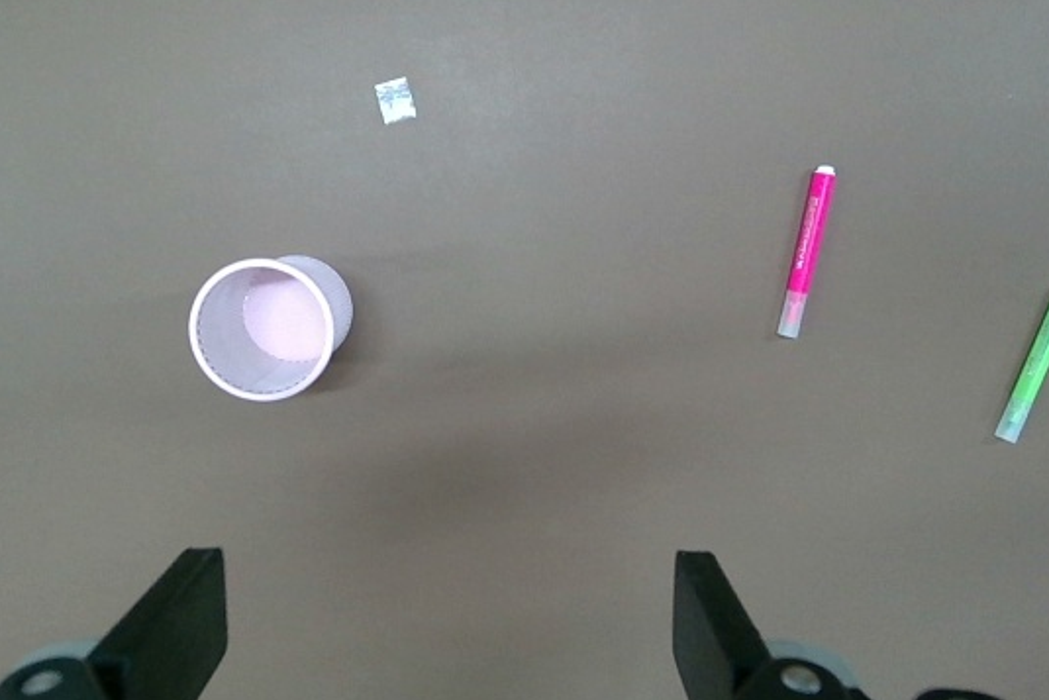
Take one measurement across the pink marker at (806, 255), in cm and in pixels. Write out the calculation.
Real size ≈ 13.1 cm
Edge pixels: (788, 335), (827, 165)
Size in pixels = √((827 − 788)² + (335 − 165)²) = 174 px
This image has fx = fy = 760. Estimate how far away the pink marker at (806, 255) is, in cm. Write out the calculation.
Depth = focal length × real size / size in pixels = 760 × 13.1 / 174 = 57.2 cm
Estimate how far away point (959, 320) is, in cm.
58.7
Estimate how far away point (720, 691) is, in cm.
11.7
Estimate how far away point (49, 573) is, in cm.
58.1
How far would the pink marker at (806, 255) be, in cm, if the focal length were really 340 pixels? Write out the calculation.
Depth = focal length × real size / size in pixels = 340 × 13.1 / 174 = 25.6 cm
